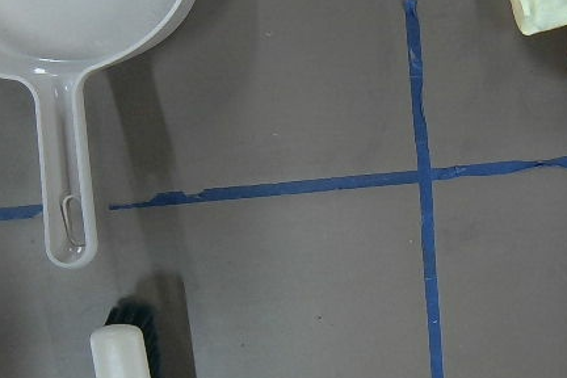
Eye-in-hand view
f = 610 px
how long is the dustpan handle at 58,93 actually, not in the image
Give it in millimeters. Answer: About 130 mm.
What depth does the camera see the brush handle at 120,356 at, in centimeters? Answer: About 44.6 cm.
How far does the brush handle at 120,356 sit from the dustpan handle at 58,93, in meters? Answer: About 0.190 m.
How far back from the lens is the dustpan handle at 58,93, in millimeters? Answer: About 412 mm.
